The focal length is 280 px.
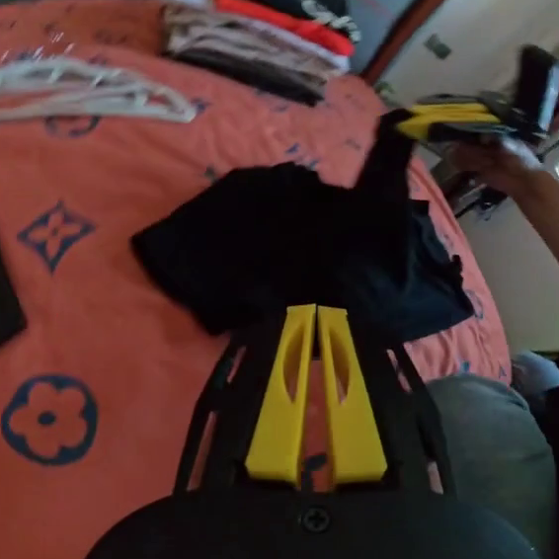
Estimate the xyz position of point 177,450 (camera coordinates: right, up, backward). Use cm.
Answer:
(-7.8, -12.3, -17.3)

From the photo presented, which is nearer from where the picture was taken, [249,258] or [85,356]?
[85,356]

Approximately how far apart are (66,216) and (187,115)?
0.734ft

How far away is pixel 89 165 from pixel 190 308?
198 mm

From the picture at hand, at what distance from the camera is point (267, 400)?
77mm

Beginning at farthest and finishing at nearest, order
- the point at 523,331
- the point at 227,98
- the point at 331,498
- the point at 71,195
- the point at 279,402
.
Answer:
the point at 523,331 → the point at 227,98 → the point at 71,195 → the point at 279,402 → the point at 331,498

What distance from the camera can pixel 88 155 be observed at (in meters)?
0.254

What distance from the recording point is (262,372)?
86 mm

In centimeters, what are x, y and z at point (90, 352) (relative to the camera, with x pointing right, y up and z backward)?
(-14.5, -5.1, -18.0)

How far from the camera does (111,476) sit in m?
0.142

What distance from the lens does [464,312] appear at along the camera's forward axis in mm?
426

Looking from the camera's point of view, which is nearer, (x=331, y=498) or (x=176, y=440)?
(x=331, y=498)

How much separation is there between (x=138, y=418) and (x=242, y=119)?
44.5 cm

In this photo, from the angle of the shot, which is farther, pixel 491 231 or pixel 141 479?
pixel 491 231

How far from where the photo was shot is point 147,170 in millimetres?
281

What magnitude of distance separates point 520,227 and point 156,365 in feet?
6.045

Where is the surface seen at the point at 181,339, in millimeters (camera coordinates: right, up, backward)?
(-81, -47, -217)

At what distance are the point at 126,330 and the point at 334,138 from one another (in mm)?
543

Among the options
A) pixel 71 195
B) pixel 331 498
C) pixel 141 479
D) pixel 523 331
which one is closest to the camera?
pixel 331 498

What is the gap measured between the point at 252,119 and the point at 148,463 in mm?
489

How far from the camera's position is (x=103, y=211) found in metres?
0.236

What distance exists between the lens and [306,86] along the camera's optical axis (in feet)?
1.804

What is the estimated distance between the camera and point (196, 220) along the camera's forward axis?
0.261 meters
